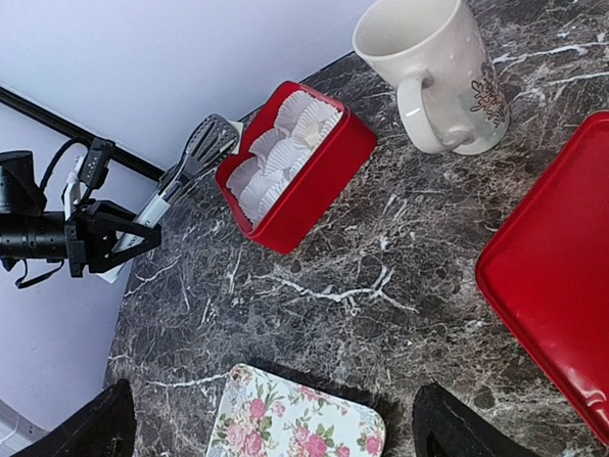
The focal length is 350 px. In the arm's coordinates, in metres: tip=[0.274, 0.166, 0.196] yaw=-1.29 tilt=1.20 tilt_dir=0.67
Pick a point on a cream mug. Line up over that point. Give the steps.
Cream mug: pixel (441, 33)
Where the gripper would land: (462, 407)
Gap right in the picture ≈ 0.095 m, after correcting for the viewing angle (in raw pixels, the point is left of the landing spot)
Gap up in the picture ≈ 0.187 m
Picture right, in the arm's axes = (cos(yaw), sin(yaw)) = (cos(-1.29), sin(-1.29)) = (0.277, -0.961)
Picture up, in the arm's axes = (-sin(yaw), cos(yaw)) = (0.961, 0.277)
Move = gap right × picture right + gap up × picture up = 0.095 × (0.277, -0.961) + 0.187 × (0.961, 0.277) = (0.206, -0.039) m
Target = tip + move = (0.274, 0.166) + (0.206, -0.039) = (0.480, 0.127) m
Length of the move = √(0.206² + (-0.039)²) = 0.210 m
Lined up to begin with (within 0.02 m)? 0.210 ≥ 0.02, so no
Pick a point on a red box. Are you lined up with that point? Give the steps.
Red box: pixel (335, 163)
Where the gripper would land: (462, 407)
Gap right in the picture ≈ -0.063 m
Gap up in the picture ≈ 0.255 m
Picture right, in the arm's axes = (cos(yaw), sin(yaw)) = (cos(-1.29), sin(-1.29)) = (0.277, -0.961)
Picture up, in the arm's axes = (-sin(yaw), cos(yaw)) = (0.961, 0.277)
Move = gap right × picture right + gap up × picture up = -0.063 × (0.277, -0.961) + 0.255 × (0.961, 0.277) = (0.228, 0.131) m
Target = tip + move = (0.274, 0.166) + (0.228, 0.131) = (0.502, 0.297) m
Length of the move = √(0.228² + 0.131²) = 0.263 m
Lined up (within 0.02 m)? 0.263 ≥ 0.02, so no
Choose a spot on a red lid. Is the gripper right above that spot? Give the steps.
Red lid: pixel (544, 266)
Where the gripper would land: (462, 407)
Gap right in the picture ≈ 0.085 m
Gap up in the picture ≈ 0.079 m
Picture right, in the arm's axes = (cos(yaw), sin(yaw)) = (cos(-1.29), sin(-1.29)) = (0.277, -0.961)
Picture up, in the arm's axes = (-sin(yaw), cos(yaw)) = (0.961, 0.277)
Move = gap right × picture right + gap up × picture up = 0.085 × (0.277, -0.961) + 0.079 × (0.961, 0.277) = (0.099, -0.060) m
Target = tip + move = (0.274, 0.166) + (0.099, -0.060) = (0.373, 0.106) m
Length of the move = √(0.099² + (-0.060)²) = 0.116 m
Lined up (within 0.02 m)? 0.116 ≥ 0.02, so no
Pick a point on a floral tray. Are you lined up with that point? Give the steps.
Floral tray: pixel (278, 426)
Where the gripper would land: (462, 407)
Gap right in the picture ≈ -0.186 m
Gap up in the picture ≈ 0.005 m, after correcting for the viewing angle (in raw pixels, the point is below the landing spot)
Picture right, in the arm's axes = (cos(yaw), sin(yaw)) = (cos(-1.29), sin(-1.29)) = (0.277, -0.961)
Picture up, in the arm's axes = (-sin(yaw), cos(yaw)) = (0.961, 0.277)
Move = gap right × picture right + gap up × picture up = -0.186 × (0.277, -0.961) + 0.005 × (0.961, 0.277) = (-0.047, 0.180) m
Target = tip + move = (0.274, 0.166) + (-0.047, 0.180) = (0.227, 0.346) m
Length of the move = √((-0.047)² + 0.180²) = 0.186 m
Lined up (within 0.02 m)? 0.186 ≥ 0.02, so no
